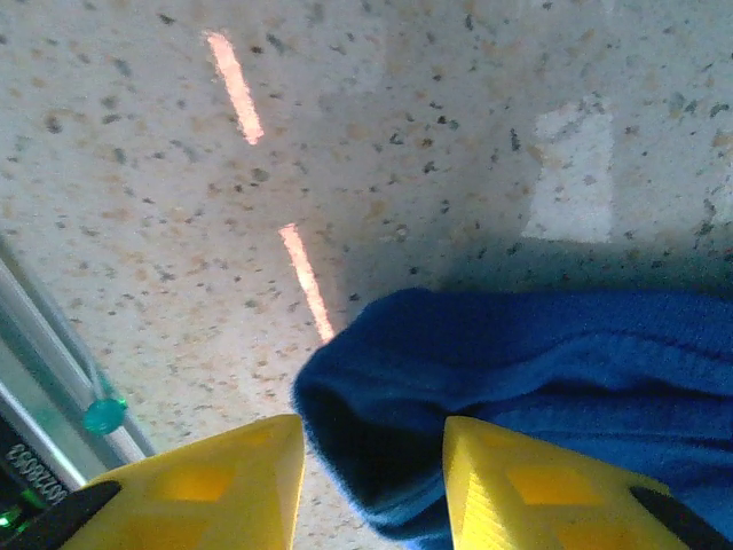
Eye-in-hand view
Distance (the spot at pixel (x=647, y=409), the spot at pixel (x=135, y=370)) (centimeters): 14
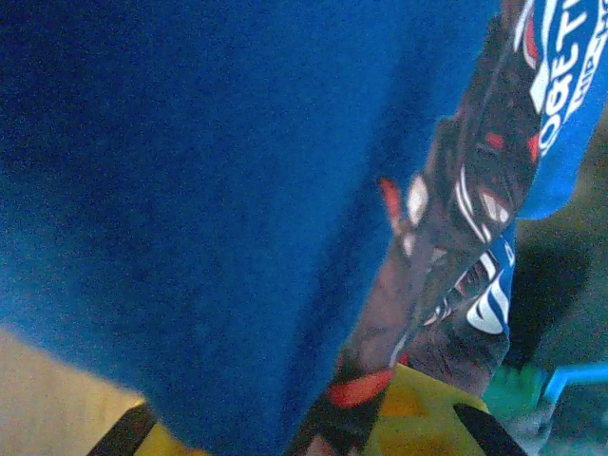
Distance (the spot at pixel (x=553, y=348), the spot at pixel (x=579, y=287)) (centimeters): 11
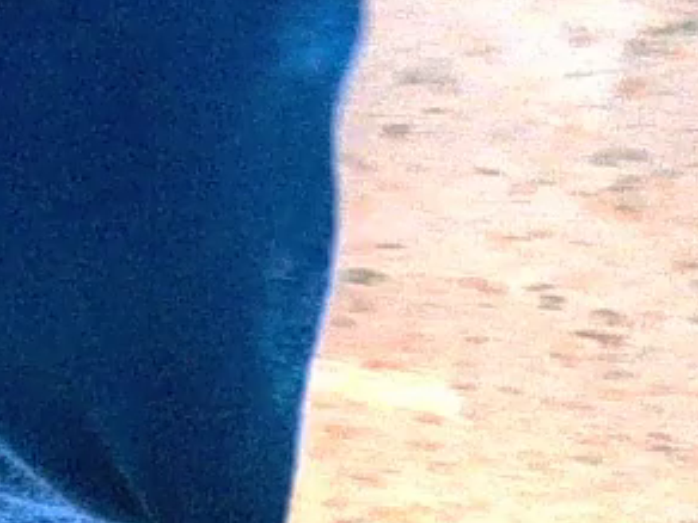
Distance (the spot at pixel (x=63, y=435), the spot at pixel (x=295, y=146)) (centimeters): 4
